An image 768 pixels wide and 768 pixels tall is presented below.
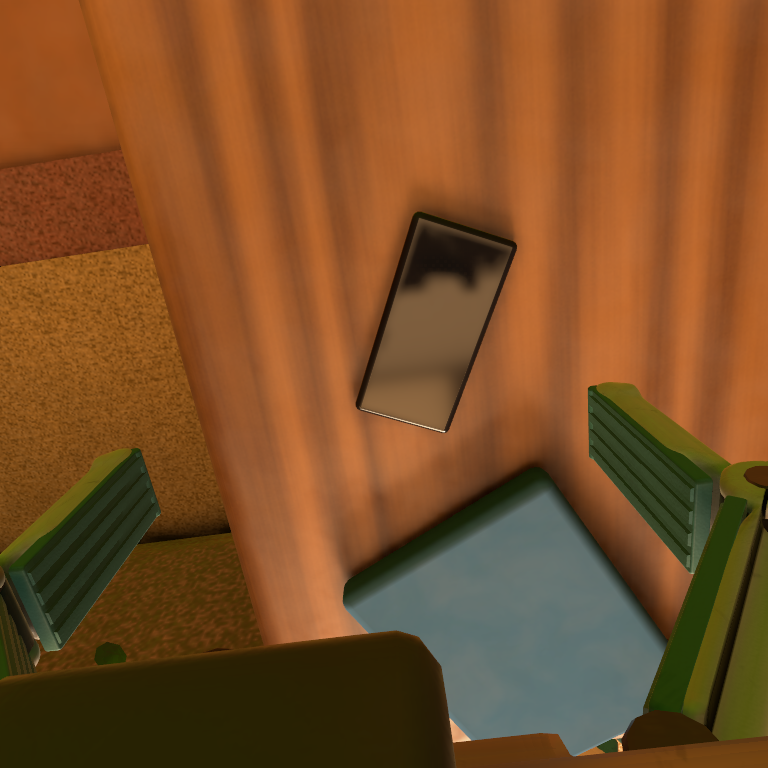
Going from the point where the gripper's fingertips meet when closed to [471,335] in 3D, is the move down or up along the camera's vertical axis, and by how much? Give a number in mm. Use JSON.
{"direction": "up", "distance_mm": 49}

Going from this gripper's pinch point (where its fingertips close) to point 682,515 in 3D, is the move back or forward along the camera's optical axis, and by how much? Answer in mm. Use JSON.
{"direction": "back", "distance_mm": 54}

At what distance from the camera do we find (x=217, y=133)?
278mm

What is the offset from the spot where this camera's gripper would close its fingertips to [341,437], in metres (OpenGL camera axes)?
(-0.021, -0.012, -0.167)

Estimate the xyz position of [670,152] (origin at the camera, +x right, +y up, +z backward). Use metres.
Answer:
(0.150, 0.121, -0.282)

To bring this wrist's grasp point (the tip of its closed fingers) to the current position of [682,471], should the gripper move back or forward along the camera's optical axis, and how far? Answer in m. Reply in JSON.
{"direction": "back", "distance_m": 0.056}

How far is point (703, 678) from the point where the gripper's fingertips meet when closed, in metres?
0.113

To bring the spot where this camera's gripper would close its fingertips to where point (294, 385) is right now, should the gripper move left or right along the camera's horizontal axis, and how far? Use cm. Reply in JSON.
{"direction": "left", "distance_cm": 4.8}

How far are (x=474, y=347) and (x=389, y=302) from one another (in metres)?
0.055

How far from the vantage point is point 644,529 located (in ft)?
1.189

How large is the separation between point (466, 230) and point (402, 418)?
114 millimetres

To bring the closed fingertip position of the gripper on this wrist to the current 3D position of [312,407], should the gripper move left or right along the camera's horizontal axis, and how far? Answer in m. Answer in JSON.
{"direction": "left", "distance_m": 0.038}

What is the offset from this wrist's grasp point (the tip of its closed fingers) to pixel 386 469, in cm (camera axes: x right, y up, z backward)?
(0.7, -3.3, -17.5)

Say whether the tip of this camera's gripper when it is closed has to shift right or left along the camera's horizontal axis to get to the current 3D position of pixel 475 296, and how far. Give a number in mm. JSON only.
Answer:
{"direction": "right", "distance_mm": 57}

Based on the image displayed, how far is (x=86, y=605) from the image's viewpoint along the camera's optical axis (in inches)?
5.33

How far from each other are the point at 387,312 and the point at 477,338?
0.176 feet

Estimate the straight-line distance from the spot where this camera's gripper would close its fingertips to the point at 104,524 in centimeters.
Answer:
7.6

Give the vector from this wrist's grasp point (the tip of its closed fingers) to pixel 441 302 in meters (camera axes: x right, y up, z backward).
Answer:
(0.038, 0.067, -0.130)

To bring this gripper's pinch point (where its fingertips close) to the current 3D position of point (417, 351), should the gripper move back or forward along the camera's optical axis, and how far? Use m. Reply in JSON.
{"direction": "forward", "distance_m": 0.139}

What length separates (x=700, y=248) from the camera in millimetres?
299
